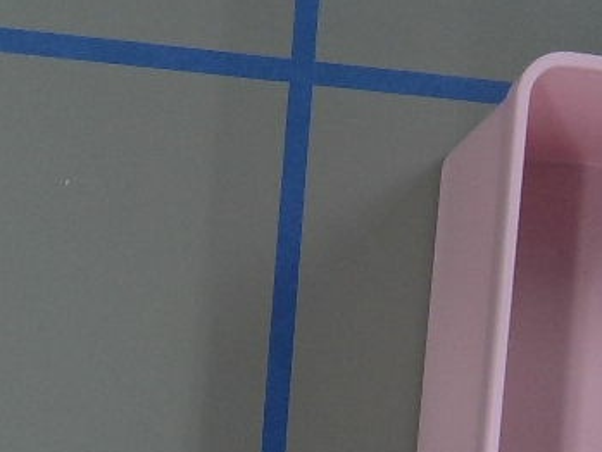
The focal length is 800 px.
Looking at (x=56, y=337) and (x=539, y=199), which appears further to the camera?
(x=539, y=199)

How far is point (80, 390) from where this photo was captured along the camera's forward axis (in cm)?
31.6

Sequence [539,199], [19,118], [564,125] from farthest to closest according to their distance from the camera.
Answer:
[539,199], [19,118], [564,125]

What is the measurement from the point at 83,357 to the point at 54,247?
0.05 metres

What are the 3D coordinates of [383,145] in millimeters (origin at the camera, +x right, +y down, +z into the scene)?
(35, -34, 341)

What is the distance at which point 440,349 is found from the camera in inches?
12.12

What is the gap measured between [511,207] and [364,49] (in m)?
0.13

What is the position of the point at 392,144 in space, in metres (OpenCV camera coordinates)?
(0.038, -0.034, 0.342)

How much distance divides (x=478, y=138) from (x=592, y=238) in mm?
95

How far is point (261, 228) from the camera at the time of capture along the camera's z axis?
331 mm

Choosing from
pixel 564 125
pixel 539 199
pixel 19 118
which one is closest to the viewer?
pixel 564 125

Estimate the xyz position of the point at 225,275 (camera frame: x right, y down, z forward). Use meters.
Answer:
(-0.031, 0.020, 0.328)

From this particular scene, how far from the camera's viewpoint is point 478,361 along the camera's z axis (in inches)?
9.94

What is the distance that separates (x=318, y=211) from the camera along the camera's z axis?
0.34 m

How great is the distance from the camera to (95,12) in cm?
33.0

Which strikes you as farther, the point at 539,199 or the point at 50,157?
the point at 539,199

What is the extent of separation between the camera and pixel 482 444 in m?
0.24

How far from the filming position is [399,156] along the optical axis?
13.46 inches

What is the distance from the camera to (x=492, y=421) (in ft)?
0.77

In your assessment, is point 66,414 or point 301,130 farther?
point 301,130

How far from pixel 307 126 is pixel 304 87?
0.02m

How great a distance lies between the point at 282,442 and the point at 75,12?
0.20m

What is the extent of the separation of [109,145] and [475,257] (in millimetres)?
153
